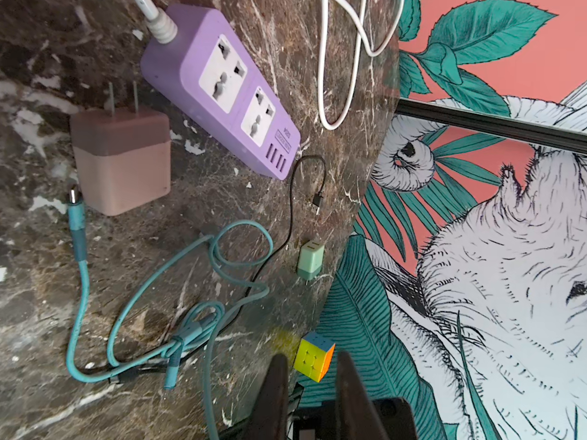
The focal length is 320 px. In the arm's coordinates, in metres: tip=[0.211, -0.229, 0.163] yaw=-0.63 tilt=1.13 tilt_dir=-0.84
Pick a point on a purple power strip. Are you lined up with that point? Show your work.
Purple power strip: at (207, 75)
Spot straight below the gripper: (21, 214)
Error right in the image ≈ 0.100 m
Error up in the image ≈ 0.034 m
Image right, in the arm's axes = (cos(yaw), sin(yaw)) = (cos(-0.63), sin(-0.63)) = (0.808, -0.589)
Image up, in the arm's axes = (-sin(yaw), cos(yaw)) = (0.589, 0.808)
Move = error right × image right + error up × image up = 0.100 × (0.808, -0.589) + 0.034 × (0.589, 0.808) = (0.101, -0.031) m
Target = tip + move = (0.211, -0.229) + (0.101, -0.031) = (0.312, -0.260) m
Distance to move = √(0.101² + (-0.031)²) = 0.106 m
Lined up (within 0.02 m)? 0.106 ≥ 0.02, so no
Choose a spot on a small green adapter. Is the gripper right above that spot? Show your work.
Small green adapter: at (314, 250)
Spot straight below the gripper: (21, 214)
Error right in the image ≈ 0.259 m
Error up in the image ≈ -0.265 m
Image right, in the arm's axes = (cos(yaw), sin(yaw)) = (cos(-0.63), sin(-0.63)) = (0.808, -0.589)
Image up, in the arm's axes = (-sin(yaw), cos(yaw)) = (0.589, 0.808)
Move = error right × image right + error up × image up = 0.259 × (0.808, -0.589) + (-0.265) × (0.589, 0.808) = (0.053, -0.367) m
Target = tip + move = (0.211, -0.229) + (0.053, -0.367) = (0.264, -0.596) m
Distance to move = √(0.053² + (-0.367)²) = 0.371 m
Lined up (within 0.02 m)? 0.371 ≥ 0.02, so no
